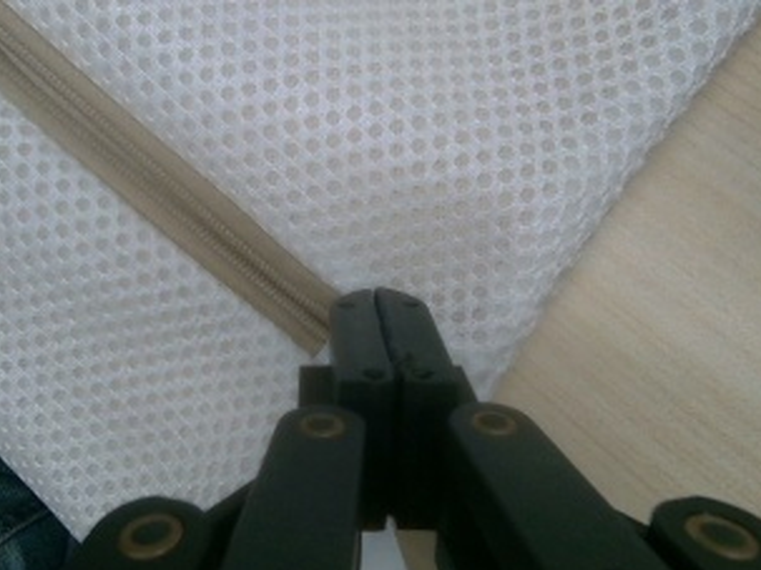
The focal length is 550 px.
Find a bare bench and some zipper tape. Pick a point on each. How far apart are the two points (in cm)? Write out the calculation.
Bare bench: at (719, 327), depth ~ 10.1 cm
Zipper tape: at (156, 177), depth ~ 9.9 cm
Difference in the image plane ~ 10.8 cm
Depth difference = 10.1 - 9.9 = 0.2 cm
Total distance = sqrt(difference in the image plane**2 + depth difference**2) = sqrt(10.8**2 + 0.2**2) = 10.8 cm
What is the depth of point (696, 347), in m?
0.102
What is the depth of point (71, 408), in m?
0.101
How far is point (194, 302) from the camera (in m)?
0.097
